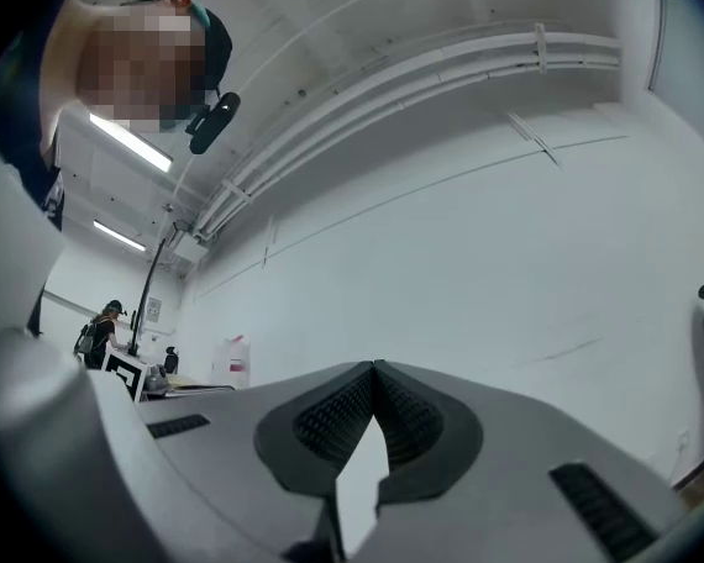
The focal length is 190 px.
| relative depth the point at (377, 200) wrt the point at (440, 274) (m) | 0.4 |
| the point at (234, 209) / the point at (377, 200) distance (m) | 1.7 |
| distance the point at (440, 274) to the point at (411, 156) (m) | 1.1 |
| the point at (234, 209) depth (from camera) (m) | 2.0 |
